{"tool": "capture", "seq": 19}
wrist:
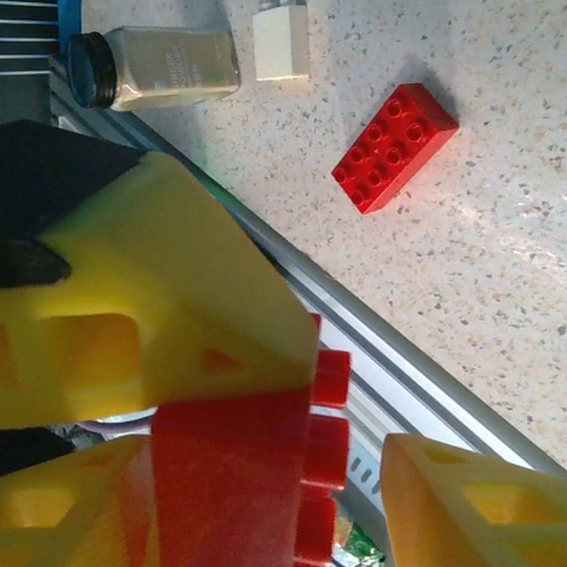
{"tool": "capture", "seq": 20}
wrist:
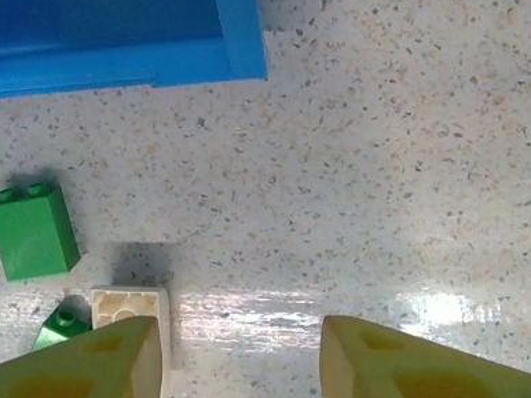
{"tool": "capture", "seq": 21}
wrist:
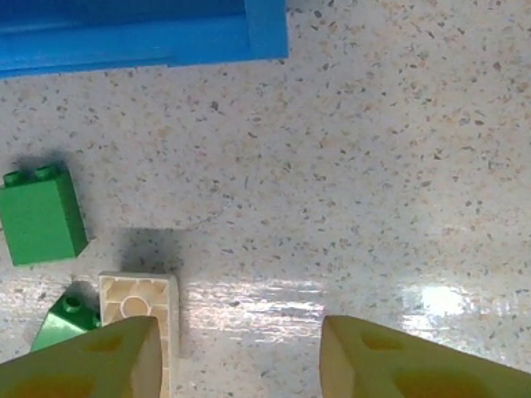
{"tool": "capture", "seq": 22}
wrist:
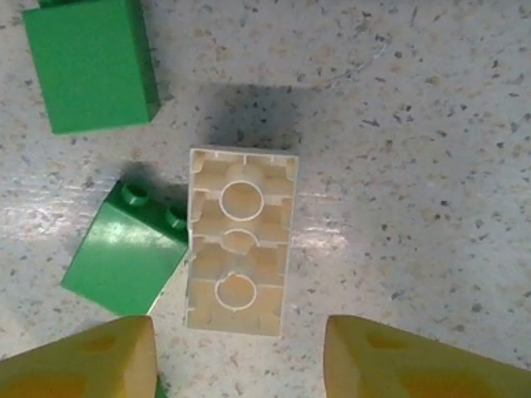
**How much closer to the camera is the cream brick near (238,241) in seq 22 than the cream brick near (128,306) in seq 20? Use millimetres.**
77

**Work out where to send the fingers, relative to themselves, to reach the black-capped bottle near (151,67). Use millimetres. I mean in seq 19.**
left: 69, up: 55 and forward: 253

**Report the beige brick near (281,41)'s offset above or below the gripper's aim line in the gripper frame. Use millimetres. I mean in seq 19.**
up: 70

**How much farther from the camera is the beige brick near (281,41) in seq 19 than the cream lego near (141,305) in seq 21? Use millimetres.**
46

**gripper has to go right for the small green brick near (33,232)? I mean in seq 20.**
no

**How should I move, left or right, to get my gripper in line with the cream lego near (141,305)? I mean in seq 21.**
left

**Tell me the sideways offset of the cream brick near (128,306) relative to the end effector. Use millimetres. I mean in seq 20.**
left: 49

